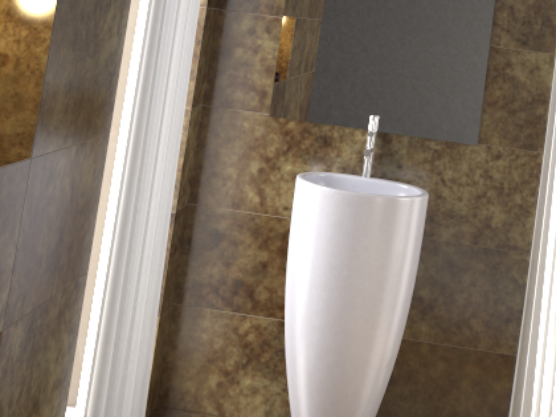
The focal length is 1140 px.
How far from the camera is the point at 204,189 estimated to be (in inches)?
172

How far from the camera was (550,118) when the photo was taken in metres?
4.11

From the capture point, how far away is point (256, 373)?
4.43 meters

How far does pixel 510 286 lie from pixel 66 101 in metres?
2.09

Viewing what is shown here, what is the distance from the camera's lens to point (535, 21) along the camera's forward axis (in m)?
4.11

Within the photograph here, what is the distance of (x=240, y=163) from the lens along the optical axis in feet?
14.2

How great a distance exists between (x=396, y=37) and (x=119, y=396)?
1.53m

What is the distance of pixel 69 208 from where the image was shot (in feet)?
9.58

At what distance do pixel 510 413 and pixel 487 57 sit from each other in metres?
1.23

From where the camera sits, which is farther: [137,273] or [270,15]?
[270,15]

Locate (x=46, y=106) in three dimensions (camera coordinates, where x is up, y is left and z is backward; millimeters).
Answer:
(224, 505, -2594)

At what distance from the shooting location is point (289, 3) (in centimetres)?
421

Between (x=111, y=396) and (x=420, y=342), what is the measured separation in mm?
1320

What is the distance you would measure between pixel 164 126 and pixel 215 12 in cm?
79

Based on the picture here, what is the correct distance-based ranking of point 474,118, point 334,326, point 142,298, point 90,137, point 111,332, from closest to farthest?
point 90,137 < point 111,332 < point 142,298 < point 334,326 < point 474,118

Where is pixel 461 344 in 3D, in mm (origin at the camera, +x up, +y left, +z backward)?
(-472, -657, -4316)

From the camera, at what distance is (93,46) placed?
284 cm

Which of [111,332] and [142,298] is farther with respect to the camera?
[142,298]

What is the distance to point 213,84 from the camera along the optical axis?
14.1ft

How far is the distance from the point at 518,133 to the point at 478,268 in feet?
1.64

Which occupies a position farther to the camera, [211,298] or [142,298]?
[211,298]

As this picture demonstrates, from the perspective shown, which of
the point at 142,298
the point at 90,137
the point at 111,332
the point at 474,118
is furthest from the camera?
the point at 474,118

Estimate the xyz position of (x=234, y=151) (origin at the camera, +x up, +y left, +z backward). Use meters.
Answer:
(0.21, 0.16, -4.33)
